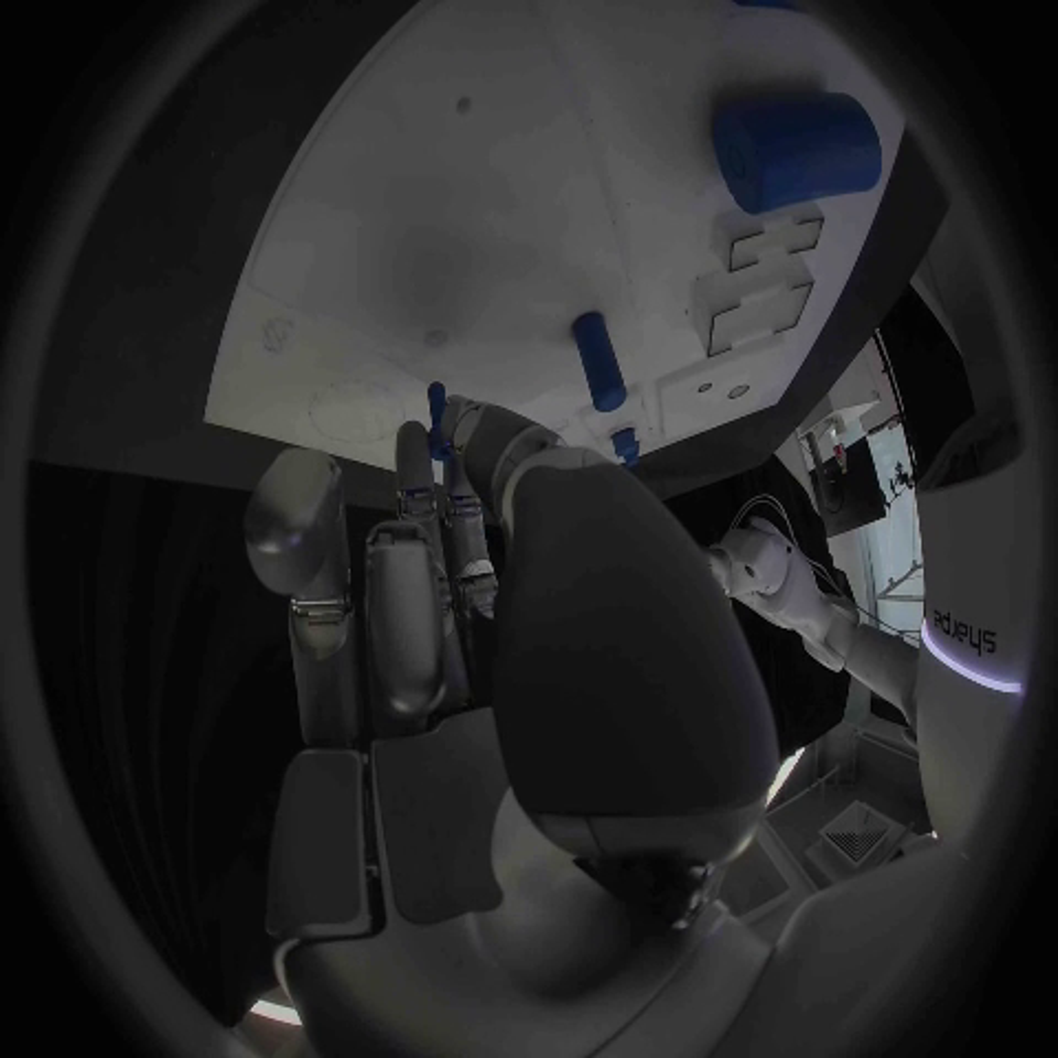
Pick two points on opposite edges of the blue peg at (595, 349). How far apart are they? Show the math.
Real size ≈ 4.0 cm
Endpoints: (584, 313), (613, 408)
Apparent size = sqrt((613 - 584)^2 + (408 - 313)^2) = 99 px
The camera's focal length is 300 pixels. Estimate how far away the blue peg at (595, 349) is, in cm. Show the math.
Depth = focal length * real size / apparent size = 300 * 4.0 / 99 = 12.1 cm
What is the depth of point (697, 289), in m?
0.123
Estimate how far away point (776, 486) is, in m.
1.098
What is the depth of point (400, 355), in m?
0.119
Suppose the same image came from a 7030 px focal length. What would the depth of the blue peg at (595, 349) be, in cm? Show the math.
Depth = focal length * real size / apparent size = 7030 * 4.0 / 99 = 284.0 cm
